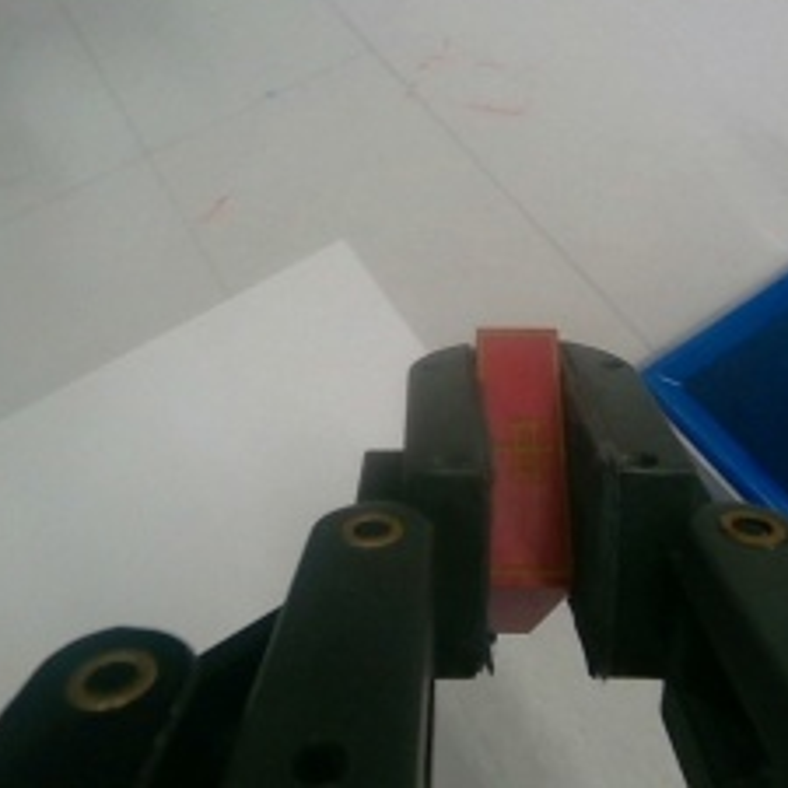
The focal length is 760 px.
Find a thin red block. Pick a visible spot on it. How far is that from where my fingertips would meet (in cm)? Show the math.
Where the fingertips would meet: at (507, 411), depth ≈ 11.2 cm
Thin red block: at (516, 355), depth ≈ 10.5 cm
Forward = object depth - fingertip depth = 10.5 - 11.2 = -0.7 cm
Right of the fingertips ≈ 0.1 cm
Down from the fingertips ≈ -0.8 cm
Straight-line distance = √(forward² + right² + down²) = √((-0.7)² + 0.1² + (-0.8)²) = 1.1 cm
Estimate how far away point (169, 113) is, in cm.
28.0
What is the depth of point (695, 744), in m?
0.069
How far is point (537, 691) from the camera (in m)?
0.167
